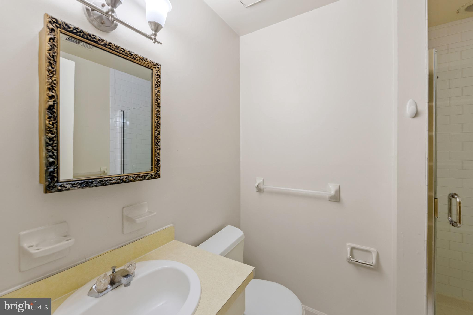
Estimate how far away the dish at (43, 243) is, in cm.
62.2
